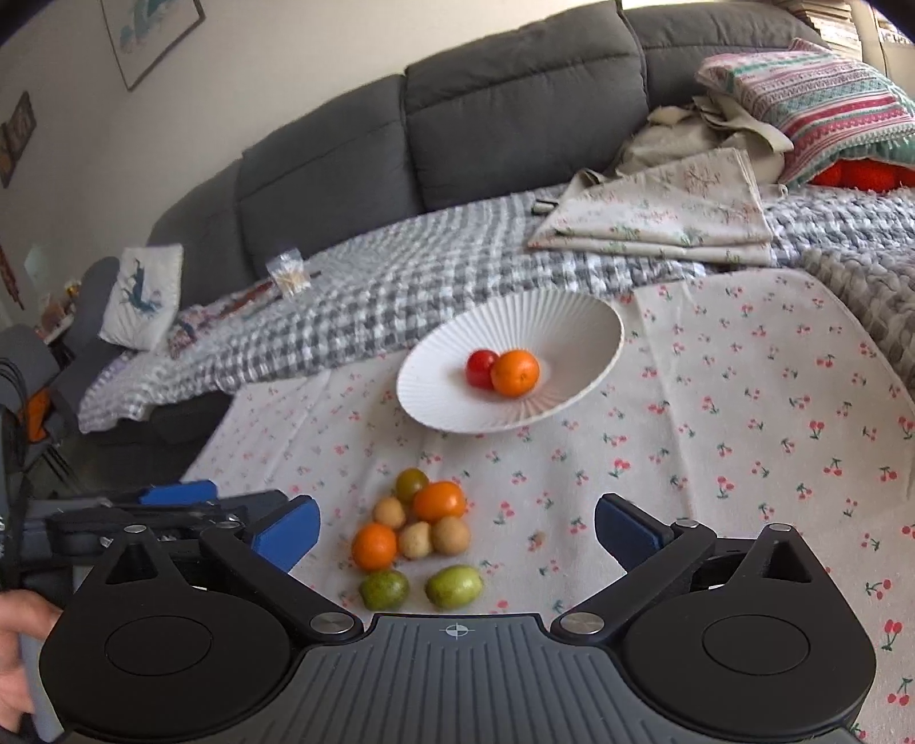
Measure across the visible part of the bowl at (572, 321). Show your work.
True size ≈ 21.2 cm
Edges: (402, 408), (619, 315)
Apparent size = √((619 - 402)² + (408 - 315)²) = 236 px
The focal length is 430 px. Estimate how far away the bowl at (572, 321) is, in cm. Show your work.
Depth = focal length · true size / apparent size = 430 · 21.2 / 236 = 38.6 cm
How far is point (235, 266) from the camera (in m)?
1.163
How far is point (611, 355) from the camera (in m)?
0.327
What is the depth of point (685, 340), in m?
0.359
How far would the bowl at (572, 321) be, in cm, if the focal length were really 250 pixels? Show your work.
Depth = focal length · true size / apparent size = 250 · 21.2 / 236 = 22.5 cm
